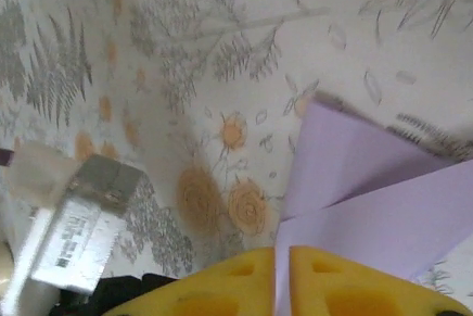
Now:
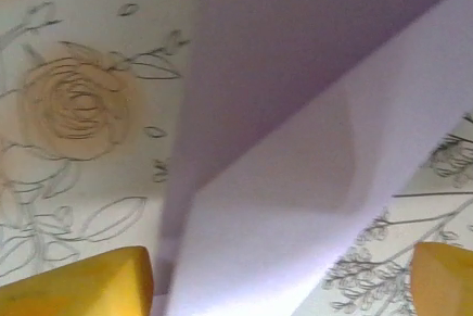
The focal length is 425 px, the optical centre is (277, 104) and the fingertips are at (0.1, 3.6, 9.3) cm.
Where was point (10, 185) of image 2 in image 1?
[219, 230]
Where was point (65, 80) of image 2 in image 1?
[245, 195]
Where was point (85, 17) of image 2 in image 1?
[257, 171]
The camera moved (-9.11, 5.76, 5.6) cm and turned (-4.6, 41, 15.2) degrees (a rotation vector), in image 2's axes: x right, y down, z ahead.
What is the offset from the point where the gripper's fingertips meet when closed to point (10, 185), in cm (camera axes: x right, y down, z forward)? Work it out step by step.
Same point in image 1: (219, 230)
Lens distortion: small
Corrected for the turn = (219, 230) rotated by (4.6, -41, -15.2) degrees = (-135, 306)
Shift in x = -135 - 10 = -145 px
Pixels from centre = -135 - 277 = -412 px
Depth = (focal length × move right - pixels from centre × move ahead) / shift = (425 × (-9.11) - (-412) × 5.6) / (-145) = (-3871.75 - (-2307.2)) / (-145) = -1564.55 / (-145) = 10.8 cm
Right of the camera = (x - centre x) × depth / focal length = (10 - 277) × 10.8 / 425 = -6.8 cm
Down from the camera = (y - centre y) × depth / focal length = (185 - 104) × 10.8 / 425 = 2.1 cm
From the fingertips = (right, down, depth) - fingertips = (-6.8, 2.1, 10.8) - (0.1, 3.6, 9.3) = (-6.9, -1.5, 1.5) cm
Would closing now pinch that exact spot? no
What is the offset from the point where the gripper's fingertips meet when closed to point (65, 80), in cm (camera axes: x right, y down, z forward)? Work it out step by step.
Same point in image 1: (245, 195)
Lens distortion: small
Corrected for the turn = (245, 195) rotated by (4.6, -41, -15.2) degrees = (-106, 244)
Shift in x = -106 - 65 = -171 px
Pixels from centre = -106 - 277 = -383 px
Depth = (focal length × move right - pixels from centre × move ahead) / shift = (425 × (-9.11) - (-383) × 5.6) / (-171) = (-3871.75 - (-2144.8)) / (-171) = -1726.95 / (-171) = 10.1 cm
Right of the camera = (x - centre x) × depth / focal length = (65 - 277) × 10.1 / 425 = -5.0 cm
Down from the camera = (y - centre y) × depth / focal length = (80 - 104) × 10.1 / 425 = -0.6 cm
From the fingertips = (right, down, depth) - fingertips = (-5.0, -0.6, 10.1) - (0.1, 3.6, 9.3) = (-5.1, -4.2, 0.8) cm
Would closing now pinch that exact spot? no
